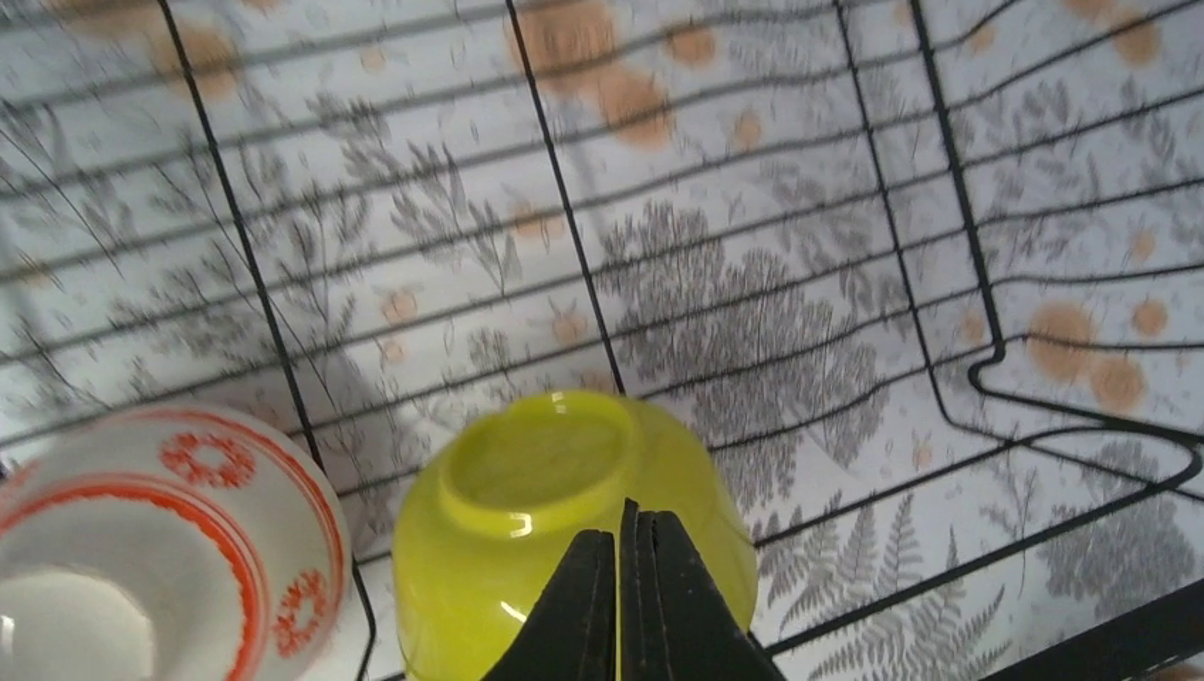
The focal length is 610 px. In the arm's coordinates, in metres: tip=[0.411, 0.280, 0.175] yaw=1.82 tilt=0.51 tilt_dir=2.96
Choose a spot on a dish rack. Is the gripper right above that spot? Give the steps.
Dish rack: at (1172, 639)
Where the gripper would land: (559, 473)
Error right in the picture: about 0.328 m
Error up in the picture: about -0.118 m
Picture right, in the arm's axes = (cos(yaw), sin(yaw)) = (cos(1.82), sin(1.82)) = (-0.247, 0.969)
Picture up, in the arm's axes = (-sin(yaw), cos(yaw)) = (-0.969, -0.247)
Move = error right * picture right + error up * picture up = 0.328 * (-0.247, 0.969) + (-0.118) * (-0.969, -0.247) = (0.033, 0.347) m
New position = tip + move = (0.411, 0.280) + (0.033, 0.347) = (0.444, 0.627) m
Length of the move = sqrt(0.033^2 + 0.347^2) = 0.349 m
Lined up (within 0.02 m)? 0.349 >= 0.02, so no
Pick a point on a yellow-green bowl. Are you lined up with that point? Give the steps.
Yellow-green bowl: at (533, 478)
Where the gripper would land: (559, 473)
Error right in the picture: about -0.008 m
Error up in the picture: about -0.002 m
Picture right, in the arm's axes = (cos(yaw), sin(yaw)) = (cos(1.82), sin(1.82)) = (-0.247, 0.969)
Picture up, in the arm's axes = (-sin(yaw), cos(yaw)) = (-0.969, -0.247)
Move = error right * picture right + error up * picture up = -0.008 * (-0.247, 0.969) + (-0.002) * (-0.969, -0.247) = (0.004, -0.007) m
New position = tip + move = (0.411, 0.280) + (0.004, -0.007) = (0.415, 0.273) m
Length of the move = sqrt(0.004^2 + (-0.007)^2) = 0.008 m
Lined up (within 0.02 m)? 0.008 < 0.02, so yes
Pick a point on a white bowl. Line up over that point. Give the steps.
White bowl: at (178, 552)
Where the gripper would land: (559, 473)
Error right in the picture: about -0.105 m
Error up in the picture: about -0.022 m
Picture right, in the arm's axes = (cos(yaw), sin(yaw)) = (cos(1.82), sin(1.82)) = (-0.247, 0.969)
Picture up, in the arm's axes = (-sin(yaw), cos(yaw)) = (-0.969, -0.247)
Move = error right * picture right + error up * picture up = -0.105 * (-0.247, 0.969) + (-0.022) * (-0.969, -0.247) = (0.047, -0.096) m
New position = tip + move = (0.411, 0.280) + (0.047, -0.096) = (0.458, 0.184) m
Length of the move = sqrt(0.047^2 + (-0.096)^2) = 0.107 m
Lined up before the move (within 0.02 m)? 0.107 >= 0.02, so no
